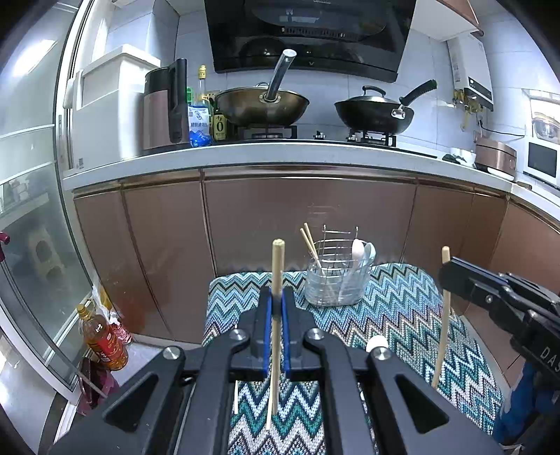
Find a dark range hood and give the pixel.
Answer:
(308, 35)

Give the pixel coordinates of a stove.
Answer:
[317, 137]

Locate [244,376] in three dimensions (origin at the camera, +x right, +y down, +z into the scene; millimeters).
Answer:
(-12, 53, 67)

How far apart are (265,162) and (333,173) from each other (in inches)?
6.30

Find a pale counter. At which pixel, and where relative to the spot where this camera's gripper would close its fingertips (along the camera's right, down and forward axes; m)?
[280, 152], offset (0.008, -0.218, 0.323)

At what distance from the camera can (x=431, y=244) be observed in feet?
1.886

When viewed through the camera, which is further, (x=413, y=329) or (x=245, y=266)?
(x=245, y=266)

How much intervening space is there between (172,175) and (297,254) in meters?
0.388

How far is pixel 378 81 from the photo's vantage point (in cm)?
81.3

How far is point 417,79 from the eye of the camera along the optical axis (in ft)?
2.561

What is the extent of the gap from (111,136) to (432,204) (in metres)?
0.943

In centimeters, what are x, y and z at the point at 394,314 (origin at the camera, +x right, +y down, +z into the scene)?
(26.8, 18.2, 41.6)

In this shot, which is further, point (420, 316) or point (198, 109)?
point (198, 109)

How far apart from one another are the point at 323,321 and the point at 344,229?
24.3 cm

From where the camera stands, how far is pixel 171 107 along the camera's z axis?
437mm

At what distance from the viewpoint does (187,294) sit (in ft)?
2.092

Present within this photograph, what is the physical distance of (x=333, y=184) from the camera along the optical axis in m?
0.491

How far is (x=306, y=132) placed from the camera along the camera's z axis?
95.2 centimetres

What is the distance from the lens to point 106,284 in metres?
0.632

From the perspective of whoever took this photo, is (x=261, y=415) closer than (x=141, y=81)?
Yes
